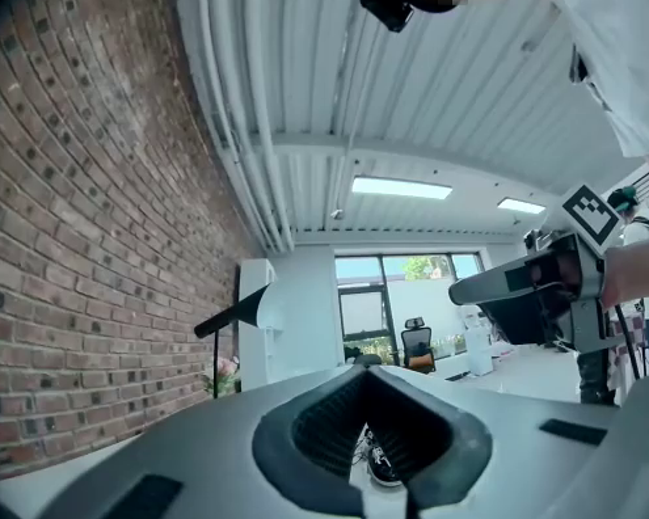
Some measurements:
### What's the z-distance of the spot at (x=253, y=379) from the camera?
approx. 1.56 m

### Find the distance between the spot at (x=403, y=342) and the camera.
approx. 2.87 m

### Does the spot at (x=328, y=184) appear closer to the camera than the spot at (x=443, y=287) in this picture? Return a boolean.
true

